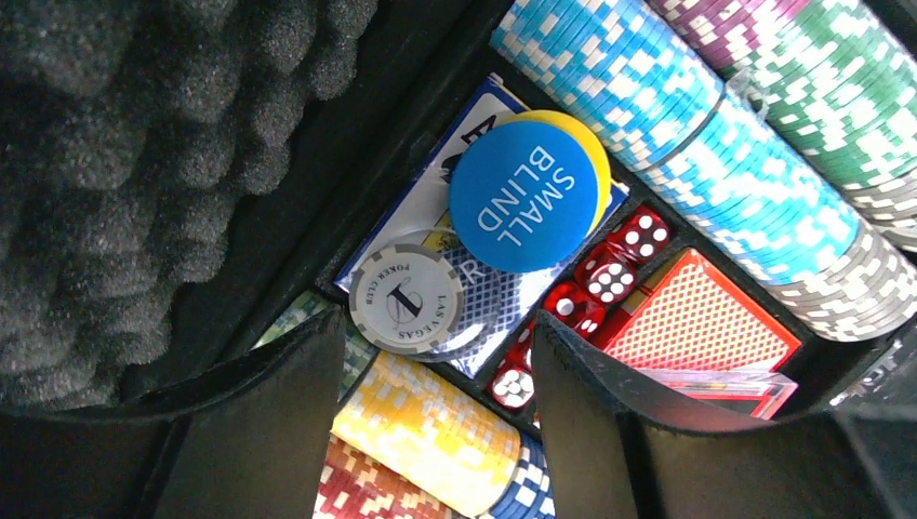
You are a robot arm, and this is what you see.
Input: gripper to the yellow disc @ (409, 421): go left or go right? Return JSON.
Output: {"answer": "left"}
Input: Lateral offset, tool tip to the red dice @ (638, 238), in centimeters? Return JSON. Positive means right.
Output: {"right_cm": 7.2}
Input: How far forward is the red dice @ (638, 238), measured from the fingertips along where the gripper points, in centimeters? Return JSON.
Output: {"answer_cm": 3.5}
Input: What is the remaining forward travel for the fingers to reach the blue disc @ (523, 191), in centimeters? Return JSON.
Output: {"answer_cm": 3.4}
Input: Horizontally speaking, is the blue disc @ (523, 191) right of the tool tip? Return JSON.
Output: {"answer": true}
